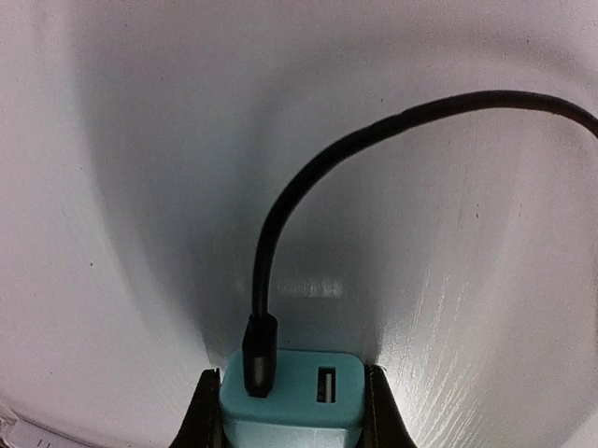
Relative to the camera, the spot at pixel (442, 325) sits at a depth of 3.4 inches.
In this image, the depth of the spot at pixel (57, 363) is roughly 4.8 inches.
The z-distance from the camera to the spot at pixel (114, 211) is 3.1 inches.
